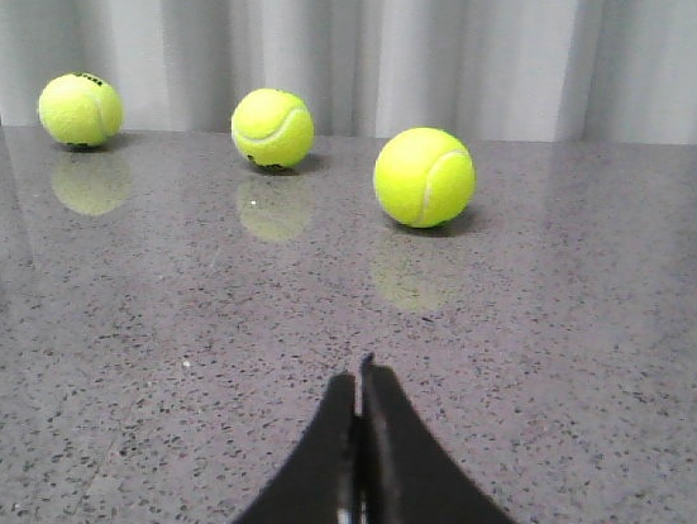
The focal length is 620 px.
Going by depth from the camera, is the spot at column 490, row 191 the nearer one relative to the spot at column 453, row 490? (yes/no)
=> No
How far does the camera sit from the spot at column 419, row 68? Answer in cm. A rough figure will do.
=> 60 cm
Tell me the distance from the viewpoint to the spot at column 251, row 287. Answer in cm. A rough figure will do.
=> 34 cm
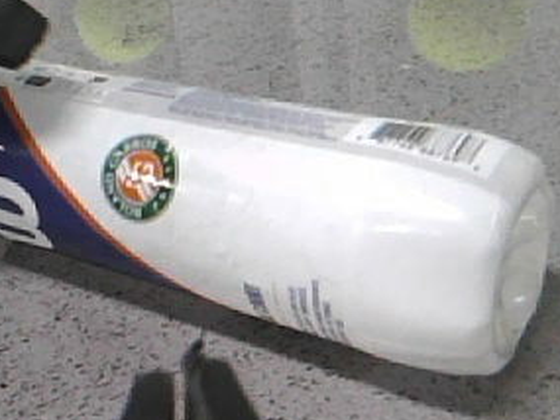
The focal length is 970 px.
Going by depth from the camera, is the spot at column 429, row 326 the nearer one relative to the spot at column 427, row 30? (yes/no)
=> Yes
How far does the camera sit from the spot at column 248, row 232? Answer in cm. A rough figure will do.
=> 28 cm
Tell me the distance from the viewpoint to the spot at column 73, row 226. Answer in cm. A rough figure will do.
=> 32 cm
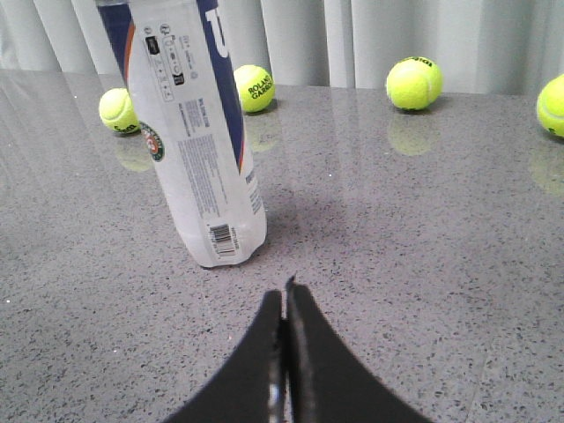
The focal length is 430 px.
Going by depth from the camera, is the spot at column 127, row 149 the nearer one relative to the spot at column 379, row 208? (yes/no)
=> No
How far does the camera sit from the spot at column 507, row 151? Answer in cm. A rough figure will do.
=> 45 cm
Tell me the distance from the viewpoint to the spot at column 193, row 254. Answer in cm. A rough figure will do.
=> 35 cm
